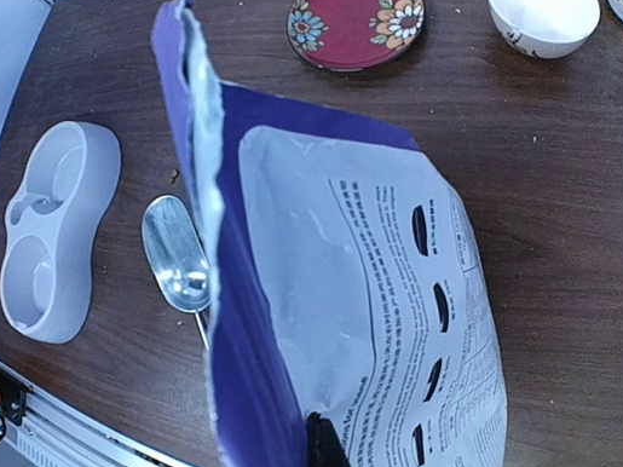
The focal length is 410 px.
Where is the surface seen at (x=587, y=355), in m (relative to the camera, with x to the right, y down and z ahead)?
(0.249, 0.112, 0.303)

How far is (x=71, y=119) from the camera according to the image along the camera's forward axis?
1.773 ft

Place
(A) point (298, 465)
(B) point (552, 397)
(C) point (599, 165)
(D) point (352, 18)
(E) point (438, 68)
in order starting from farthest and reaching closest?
(D) point (352, 18)
(E) point (438, 68)
(C) point (599, 165)
(B) point (552, 397)
(A) point (298, 465)

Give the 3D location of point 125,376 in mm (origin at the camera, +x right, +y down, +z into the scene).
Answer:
(-217, 171, 429)

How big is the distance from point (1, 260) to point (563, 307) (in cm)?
76.4

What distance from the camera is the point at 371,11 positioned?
418 mm

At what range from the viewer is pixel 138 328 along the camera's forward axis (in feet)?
1.427

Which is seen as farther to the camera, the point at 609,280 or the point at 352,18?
the point at 352,18

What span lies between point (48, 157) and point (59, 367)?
293 millimetres

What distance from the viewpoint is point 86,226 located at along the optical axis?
465mm

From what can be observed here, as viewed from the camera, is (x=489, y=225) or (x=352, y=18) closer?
(x=489, y=225)

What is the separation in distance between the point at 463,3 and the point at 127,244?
48.9 centimetres

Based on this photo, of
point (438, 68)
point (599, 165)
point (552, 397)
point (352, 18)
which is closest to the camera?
point (552, 397)

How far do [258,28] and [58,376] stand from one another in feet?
1.741

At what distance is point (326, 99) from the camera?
1.378ft

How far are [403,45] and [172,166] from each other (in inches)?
11.63

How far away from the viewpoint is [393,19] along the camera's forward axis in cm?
40.7

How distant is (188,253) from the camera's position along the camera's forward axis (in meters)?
0.381

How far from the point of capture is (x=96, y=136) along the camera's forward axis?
0.468m

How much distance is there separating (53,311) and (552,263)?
0.539 meters

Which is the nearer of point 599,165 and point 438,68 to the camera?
point 599,165

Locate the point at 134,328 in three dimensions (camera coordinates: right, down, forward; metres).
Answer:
(-0.203, 0.112, 0.437)

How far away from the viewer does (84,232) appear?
0.464 meters
